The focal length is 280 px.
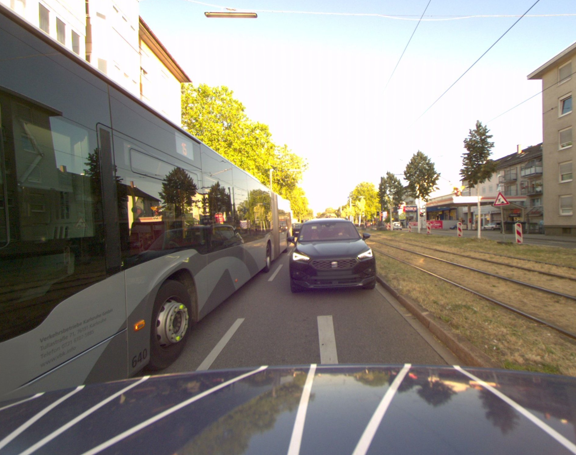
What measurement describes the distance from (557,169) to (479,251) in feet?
54.2

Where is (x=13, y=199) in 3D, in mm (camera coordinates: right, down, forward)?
(-1561, -161, 1773)

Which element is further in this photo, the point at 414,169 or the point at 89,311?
the point at 414,169

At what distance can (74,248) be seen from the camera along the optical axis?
2.08m

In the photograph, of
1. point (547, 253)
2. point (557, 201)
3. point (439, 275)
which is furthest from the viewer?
point (557, 201)

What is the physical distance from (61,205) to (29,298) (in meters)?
0.61

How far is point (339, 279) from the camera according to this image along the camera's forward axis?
5423 mm

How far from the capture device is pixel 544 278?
6.77 m

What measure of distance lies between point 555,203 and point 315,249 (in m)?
26.9

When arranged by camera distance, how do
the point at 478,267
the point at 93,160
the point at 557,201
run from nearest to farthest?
the point at 93,160 → the point at 478,267 → the point at 557,201

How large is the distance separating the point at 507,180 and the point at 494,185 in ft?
19.8

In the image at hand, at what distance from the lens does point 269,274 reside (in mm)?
9271

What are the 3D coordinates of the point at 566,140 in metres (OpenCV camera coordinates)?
(22.66, -7.02, 20.27)

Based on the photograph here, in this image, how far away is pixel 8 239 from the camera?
1.95 meters

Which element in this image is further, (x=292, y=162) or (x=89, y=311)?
(x=292, y=162)

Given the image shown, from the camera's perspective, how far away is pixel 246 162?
30700mm

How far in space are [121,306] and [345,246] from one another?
15.1 ft

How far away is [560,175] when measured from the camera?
68.5 feet

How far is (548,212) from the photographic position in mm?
22048

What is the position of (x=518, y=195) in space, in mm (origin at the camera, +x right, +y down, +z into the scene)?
(35792, -4919, 39499)

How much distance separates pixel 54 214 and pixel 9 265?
1.25 ft

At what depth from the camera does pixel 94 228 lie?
87.6 inches

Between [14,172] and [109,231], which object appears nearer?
[14,172]
